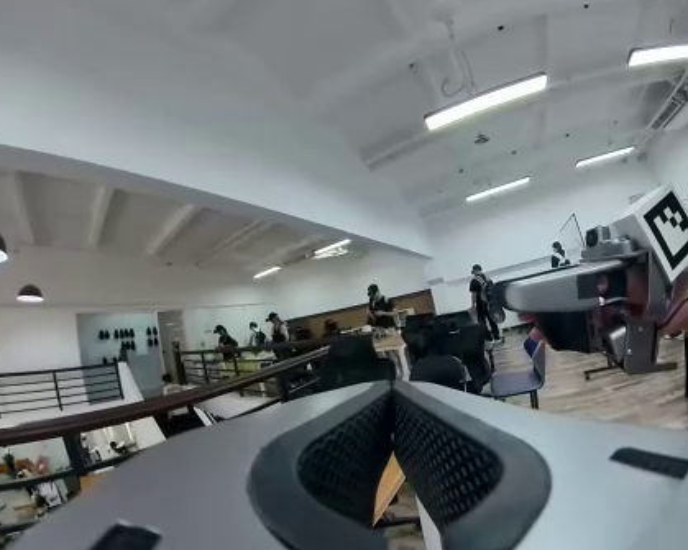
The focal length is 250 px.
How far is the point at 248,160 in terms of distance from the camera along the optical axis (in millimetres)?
1745

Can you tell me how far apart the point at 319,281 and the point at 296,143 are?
4.017 metres

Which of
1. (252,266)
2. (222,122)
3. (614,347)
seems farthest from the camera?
(252,266)

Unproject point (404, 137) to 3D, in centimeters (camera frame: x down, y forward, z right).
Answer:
(-196.9, 313.7, 80.5)

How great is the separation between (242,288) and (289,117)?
4.878 meters

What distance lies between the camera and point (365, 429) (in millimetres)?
88

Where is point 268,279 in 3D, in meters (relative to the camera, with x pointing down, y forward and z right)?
(0.130, 6.291, -1.904)

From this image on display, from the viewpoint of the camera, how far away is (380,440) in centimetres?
9.6

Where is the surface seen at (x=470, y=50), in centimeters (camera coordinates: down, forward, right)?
(-238.9, 179.4, 121.4)

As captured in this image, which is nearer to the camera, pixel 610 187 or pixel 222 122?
pixel 222 122

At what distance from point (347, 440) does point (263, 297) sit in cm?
645.6

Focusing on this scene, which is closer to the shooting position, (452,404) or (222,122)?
(452,404)

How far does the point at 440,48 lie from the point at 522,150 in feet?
8.503

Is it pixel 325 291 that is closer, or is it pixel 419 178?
pixel 419 178

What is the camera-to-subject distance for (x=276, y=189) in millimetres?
1923

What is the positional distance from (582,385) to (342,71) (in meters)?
4.042

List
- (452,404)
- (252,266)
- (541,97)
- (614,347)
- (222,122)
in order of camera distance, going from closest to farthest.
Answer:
(452,404) < (614,347) < (222,122) < (541,97) < (252,266)

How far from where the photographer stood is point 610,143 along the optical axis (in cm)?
273.6

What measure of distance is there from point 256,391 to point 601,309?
181.46 inches

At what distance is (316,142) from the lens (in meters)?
2.535

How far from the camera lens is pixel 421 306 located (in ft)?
16.875

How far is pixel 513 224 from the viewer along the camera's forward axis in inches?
166.36

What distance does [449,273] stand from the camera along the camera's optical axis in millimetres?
4902
